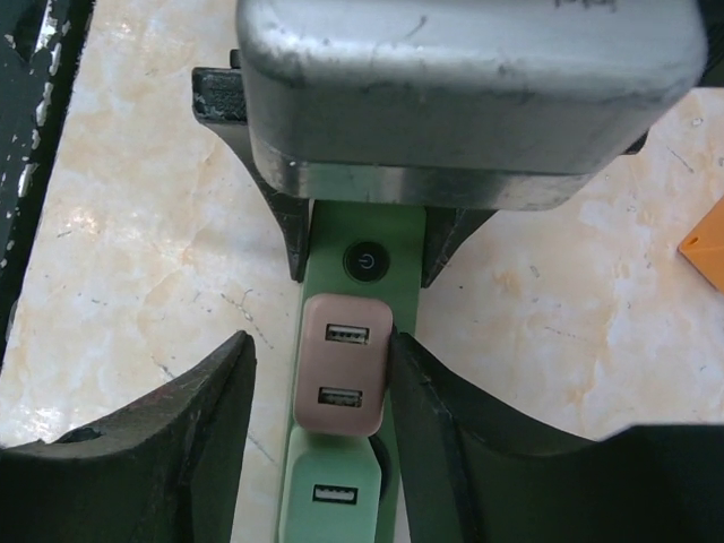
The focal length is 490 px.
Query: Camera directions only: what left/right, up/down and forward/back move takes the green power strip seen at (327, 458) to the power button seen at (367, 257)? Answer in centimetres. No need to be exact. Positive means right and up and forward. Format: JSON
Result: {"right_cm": 1, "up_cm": 6, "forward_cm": 5}
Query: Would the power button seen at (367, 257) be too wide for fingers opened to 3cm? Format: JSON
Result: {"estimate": false}
